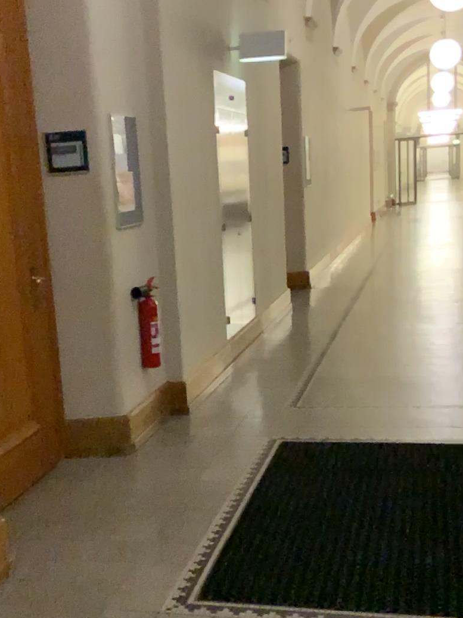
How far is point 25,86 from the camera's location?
4.74 m

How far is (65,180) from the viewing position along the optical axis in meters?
4.95

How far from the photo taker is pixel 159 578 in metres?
3.46

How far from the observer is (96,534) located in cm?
396

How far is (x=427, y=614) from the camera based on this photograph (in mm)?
3109

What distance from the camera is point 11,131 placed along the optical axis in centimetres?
448

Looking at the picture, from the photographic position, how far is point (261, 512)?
4131 mm

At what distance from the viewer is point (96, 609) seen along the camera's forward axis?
10.6 feet
